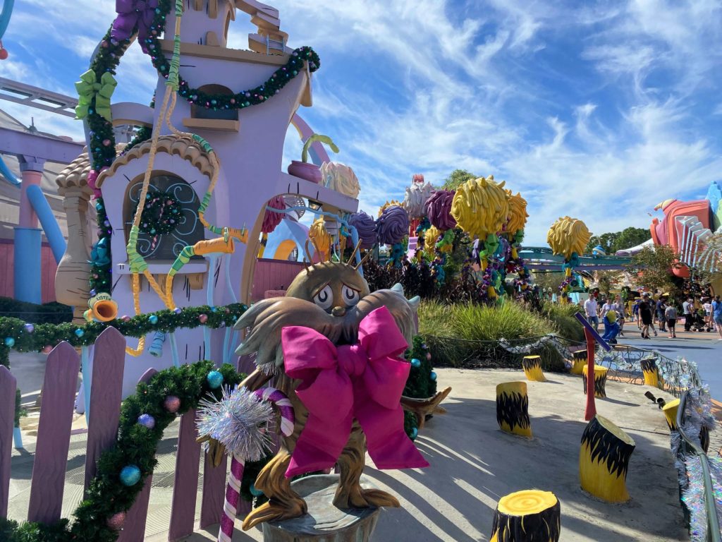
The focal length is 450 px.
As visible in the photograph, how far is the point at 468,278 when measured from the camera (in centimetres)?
1321

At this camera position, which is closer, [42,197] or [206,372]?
[206,372]

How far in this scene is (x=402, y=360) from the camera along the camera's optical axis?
210 centimetres

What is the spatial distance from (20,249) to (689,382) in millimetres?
14289

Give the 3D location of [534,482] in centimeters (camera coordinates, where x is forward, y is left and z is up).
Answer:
(360, -138, -168)

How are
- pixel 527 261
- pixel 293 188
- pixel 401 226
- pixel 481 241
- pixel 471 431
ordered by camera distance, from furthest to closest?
pixel 527 261 → pixel 401 226 → pixel 481 241 → pixel 293 188 → pixel 471 431

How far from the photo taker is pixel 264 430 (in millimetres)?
1907

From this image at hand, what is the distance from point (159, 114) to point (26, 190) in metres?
8.38

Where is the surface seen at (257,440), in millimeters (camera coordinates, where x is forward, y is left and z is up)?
(1840, 419, -685)

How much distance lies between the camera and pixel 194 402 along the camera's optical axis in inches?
91.0

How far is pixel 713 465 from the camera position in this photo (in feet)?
7.87

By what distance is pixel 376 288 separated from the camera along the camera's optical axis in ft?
42.0

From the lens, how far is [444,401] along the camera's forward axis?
597 centimetres

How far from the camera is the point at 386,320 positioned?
6.45ft

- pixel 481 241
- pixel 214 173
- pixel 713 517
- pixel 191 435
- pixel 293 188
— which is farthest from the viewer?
pixel 481 241

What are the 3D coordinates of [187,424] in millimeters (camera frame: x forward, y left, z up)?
(2518, 961, -851)

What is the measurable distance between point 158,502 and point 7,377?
184 centimetres

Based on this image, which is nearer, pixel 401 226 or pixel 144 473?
pixel 144 473

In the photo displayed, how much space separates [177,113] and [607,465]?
7490mm

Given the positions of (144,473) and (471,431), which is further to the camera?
(471,431)

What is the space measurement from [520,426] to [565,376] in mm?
3997

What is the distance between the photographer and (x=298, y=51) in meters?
7.40

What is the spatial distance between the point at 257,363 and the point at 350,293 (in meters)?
0.55
